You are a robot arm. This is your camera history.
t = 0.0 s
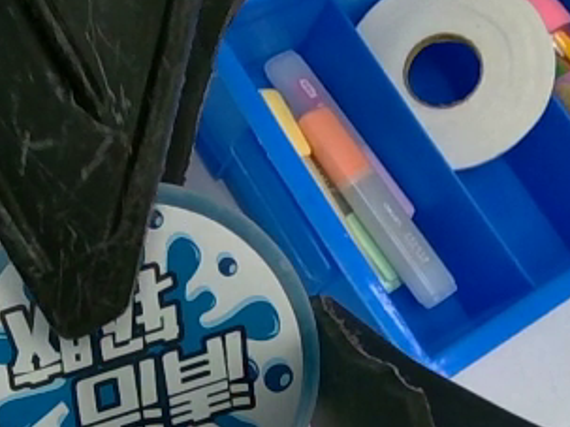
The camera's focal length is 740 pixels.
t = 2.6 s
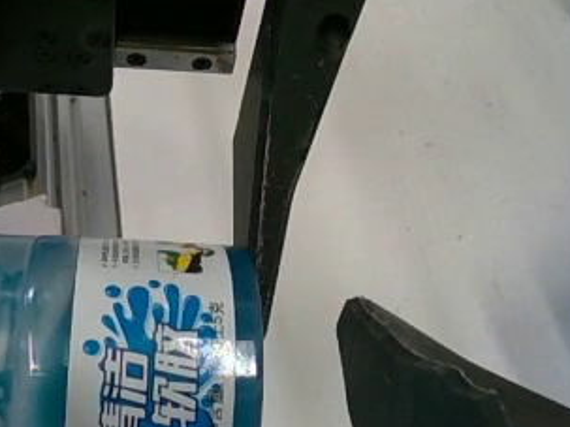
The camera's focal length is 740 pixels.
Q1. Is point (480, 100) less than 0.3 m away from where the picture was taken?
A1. no

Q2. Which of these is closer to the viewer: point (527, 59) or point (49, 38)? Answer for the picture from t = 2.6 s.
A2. Going with point (49, 38).

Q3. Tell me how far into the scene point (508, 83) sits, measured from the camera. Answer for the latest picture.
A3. Its depth is about 0.485 m.

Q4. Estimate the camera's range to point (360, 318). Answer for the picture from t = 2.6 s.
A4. Estimated at 0.140 m.

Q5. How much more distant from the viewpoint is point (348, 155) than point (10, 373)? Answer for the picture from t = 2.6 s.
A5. 0.335 m.

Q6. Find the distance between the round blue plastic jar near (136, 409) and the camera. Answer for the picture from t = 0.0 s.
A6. That's 0.123 m.

